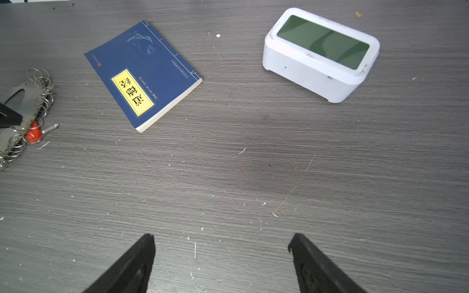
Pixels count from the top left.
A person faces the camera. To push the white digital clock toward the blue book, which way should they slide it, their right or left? right
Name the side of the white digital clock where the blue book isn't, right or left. right
